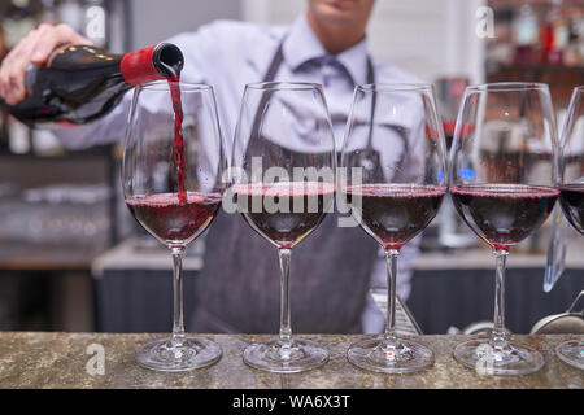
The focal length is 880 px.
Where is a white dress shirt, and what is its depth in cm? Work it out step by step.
Location: (249, 64)
Edge pixels: (169, 40), (415, 240)
Apparent size = √((415 - 169)² + (240 - 40)²) = 317 px
True size ≈ 50.7 cm
Distance = focal length · true size / apparent size = 880 · 50.7 / 317 = 140.7 cm
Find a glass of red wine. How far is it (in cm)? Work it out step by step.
Location: (504, 193)
Edge pixels: (496, 372), (506, 84)
Apparent size = √((506 - 496)² + (372 - 84)²) = 288 px
True size ≈ 23.5 cm
Distance = focal length · true size / apparent size = 880 · 23.5 / 288 = 71.8 cm
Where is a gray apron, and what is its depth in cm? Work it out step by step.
Location: (260, 275)
Edge pixels: (197, 296), (374, 252)
Apparent size = √((374 - 197)² + (296 - 252)²) = 182 px
True size ≈ 27.0 cm
Distance = focal length · true size / apparent size = 880 · 27.0 / 182 = 130.5 cm
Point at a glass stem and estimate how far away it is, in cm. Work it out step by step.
Location: (284, 297)
Edge pixels: (283, 248), (284, 346)
Apparent size = √((284 - 283)² + (346 - 248)²) = 98 px
True size ≈ 8.3 cm
Distance = focal length · true size / apparent size = 880 · 8.3 / 98 = 74.5 cm
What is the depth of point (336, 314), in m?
1.289
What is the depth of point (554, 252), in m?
0.810
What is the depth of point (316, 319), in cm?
128.7
